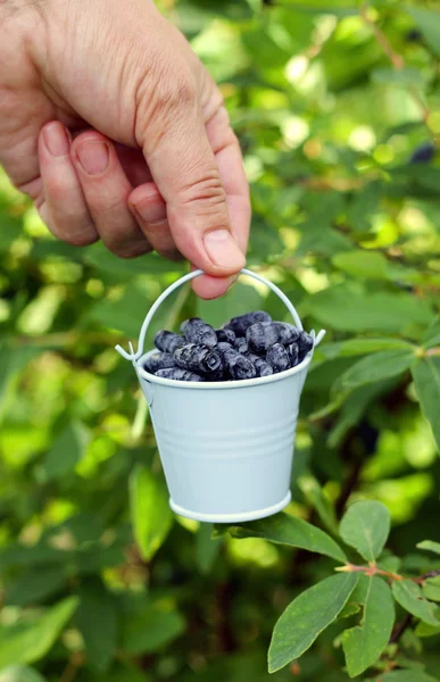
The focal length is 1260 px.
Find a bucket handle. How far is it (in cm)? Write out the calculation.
Pixel: (192, 276)
Opposite edges: (115, 347), (288, 299)
Span in pixels = √((288 - 115)² + (347 - 299)²) = 180 px
Physical span ≈ 6.5 cm
Distance from the camera = focal length · physical span / span in pixels = 1260 · 6.5 / 180 = 45.5 cm
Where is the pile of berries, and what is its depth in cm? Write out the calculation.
Pixel: (229, 349)
Opposite edges: (147, 359), (312, 341)
Span in pixels = √((312 - 147)² + (359 - 341)²) = 166 px
Physical span ≈ 5.9 cm
Distance from the camera = focal length · physical span / span in pixels = 1260 · 5.9 / 166 = 44.8 cm
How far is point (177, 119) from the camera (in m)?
0.51
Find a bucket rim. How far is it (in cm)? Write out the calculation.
Pixel: (220, 383)
Opposite edges: (138, 374), (306, 367)
Span in pixels = √((306 - 138)² + (374 - 367)²) = 168 px
Physical span ≈ 5.7 cm
Distance from the camera = focal length · physical span / span in pixels = 1260 · 5.7 / 168 = 42.8 cm
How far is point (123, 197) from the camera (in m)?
0.56
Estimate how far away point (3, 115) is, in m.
0.57
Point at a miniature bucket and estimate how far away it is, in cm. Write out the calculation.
Pixel: (225, 433)
Opposite edges: (196, 272), (241, 520)
Span in pixels = √((241 - 196)² + (520 - 272)²) = 252 px
Physical span ≈ 8.9 cm
Distance from the camera = focal length · physical span / span in pixels = 1260 · 8.9 / 252 = 44.5 cm
